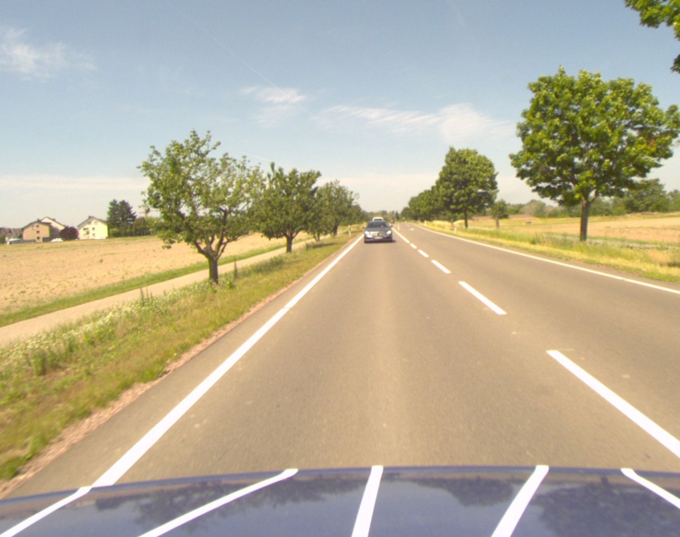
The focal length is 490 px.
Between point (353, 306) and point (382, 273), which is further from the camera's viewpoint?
point (382, 273)

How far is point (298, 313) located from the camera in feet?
29.3

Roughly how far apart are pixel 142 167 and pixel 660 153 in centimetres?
2137

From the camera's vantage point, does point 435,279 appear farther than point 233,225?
No

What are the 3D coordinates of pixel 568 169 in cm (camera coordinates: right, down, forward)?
(1082, -466, 2191)

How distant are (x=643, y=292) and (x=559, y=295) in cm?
170

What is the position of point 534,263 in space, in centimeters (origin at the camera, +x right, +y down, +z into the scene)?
(651, -16, 1579)

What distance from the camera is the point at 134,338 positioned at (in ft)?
28.2

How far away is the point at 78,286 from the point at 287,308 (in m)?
20.9

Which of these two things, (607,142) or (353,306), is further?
(607,142)

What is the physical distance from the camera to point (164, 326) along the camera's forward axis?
9.32 metres

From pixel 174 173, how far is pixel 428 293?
29.9ft

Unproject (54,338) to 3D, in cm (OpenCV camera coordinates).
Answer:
(-679, 161, 1250)

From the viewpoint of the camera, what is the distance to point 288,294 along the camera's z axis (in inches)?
440

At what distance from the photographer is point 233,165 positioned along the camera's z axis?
58.0ft

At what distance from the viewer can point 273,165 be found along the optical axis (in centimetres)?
3310

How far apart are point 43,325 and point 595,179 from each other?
74.3 feet

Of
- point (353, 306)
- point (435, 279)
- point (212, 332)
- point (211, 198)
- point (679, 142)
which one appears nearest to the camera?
point (212, 332)

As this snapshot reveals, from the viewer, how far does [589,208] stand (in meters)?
22.9

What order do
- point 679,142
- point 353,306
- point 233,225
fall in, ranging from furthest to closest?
point 679,142 → point 233,225 → point 353,306

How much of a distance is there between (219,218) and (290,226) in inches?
448

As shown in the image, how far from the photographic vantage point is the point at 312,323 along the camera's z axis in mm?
8085

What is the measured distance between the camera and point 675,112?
19613 mm
